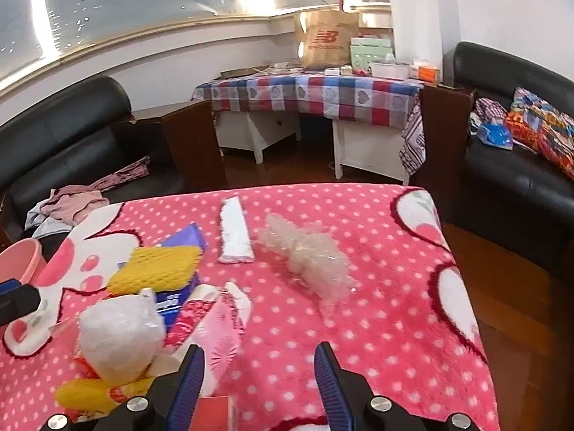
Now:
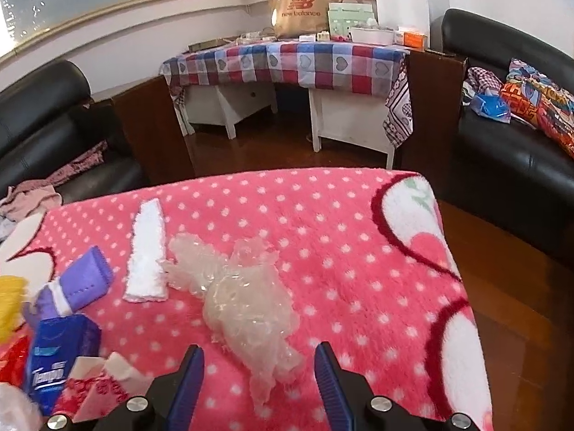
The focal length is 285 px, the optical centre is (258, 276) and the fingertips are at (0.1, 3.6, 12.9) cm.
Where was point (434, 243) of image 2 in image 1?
[432, 230]
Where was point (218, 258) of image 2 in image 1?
[297, 229]
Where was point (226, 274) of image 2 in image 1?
[305, 237]
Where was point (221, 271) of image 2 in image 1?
[301, 235]
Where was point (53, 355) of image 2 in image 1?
[165, 291]
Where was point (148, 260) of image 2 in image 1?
[239, 235]
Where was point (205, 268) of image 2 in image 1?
[290, 234]
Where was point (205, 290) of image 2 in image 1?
[291, 247]
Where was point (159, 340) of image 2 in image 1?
[250, 286]
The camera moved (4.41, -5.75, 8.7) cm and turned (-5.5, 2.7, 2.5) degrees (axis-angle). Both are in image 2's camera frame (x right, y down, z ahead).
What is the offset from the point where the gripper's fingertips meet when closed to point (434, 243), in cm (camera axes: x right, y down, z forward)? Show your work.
In image 1: (432, 230)
Lens distortion: too large to triangulate
Depth by eye ≈ 16.7 cm
Right of the camera ≈ 12.0 cm
Down from the camera ≈ -2.3 cm
Offset = (right, down, depth) − fingertips = (12.0, -2.3, 16.7) − (0.1, 3.6, 12.9) = (11.9, -5.9, 3.8) cm
Is that point where the fingertips would close? no
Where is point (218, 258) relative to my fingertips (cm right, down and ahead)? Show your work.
In image 1: (297, 229)
Lens distortion: small
With the camera's turn undone = (297, 229) rotated by (5.5, -2.7, -2.5) degrees = (281, 199)
Shift in x = 281 − 218 = 63 px
Pixels from centre = 281 − 258 = 23 px
Depth = (focal length × move right − pixels from centre × move ahead) ÷ shift = (285 × 4.41 − 23 × 8.7) ÷ 63 = (1256.85 − 200.1) ÷ 63 = 1056.75 ÷ 63 = 16.8 cm
Right of the camera = (x − centre x) × depth ÷ focal length = (218 − 258) × 16.8 ÷ 285 = -2.4 cm
Down from the camera = (y − centre y) × depth ÷ focal length = (258 − 276) × 16.8 ÷ 285 = -1.1 cm
Offset = (right, down, depth) − fingertips = (-2.4, -1.1, 16.8) − (0.1, 3.6, 12.9) = (-2.5, -4.7, 3.9) cm
Is that point where the fingertips would close? no
